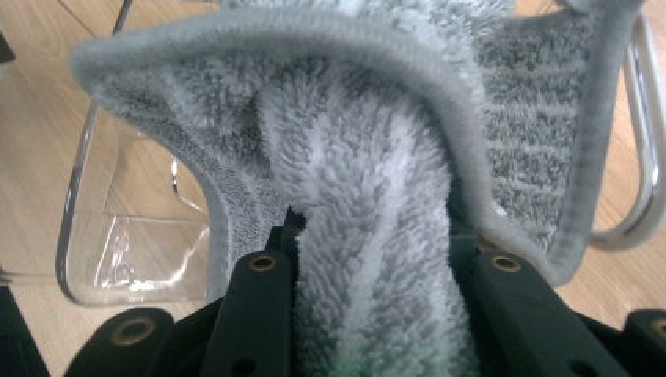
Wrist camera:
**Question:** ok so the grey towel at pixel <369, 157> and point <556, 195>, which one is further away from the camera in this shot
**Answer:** Comparing the grey towel at pixel <369, 157> with point <556, 195>, the object at greater depth is point <556, 195>.

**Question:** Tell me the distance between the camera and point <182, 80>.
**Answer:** The range from the camera to point <182, 80> is 3.2 inches.

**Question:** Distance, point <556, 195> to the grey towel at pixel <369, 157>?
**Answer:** Taking depth into account, point <556, 195> and the grey towel at pixel <369, 157> are 3.4 inches apart.

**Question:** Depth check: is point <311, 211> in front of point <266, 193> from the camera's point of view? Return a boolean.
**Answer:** True

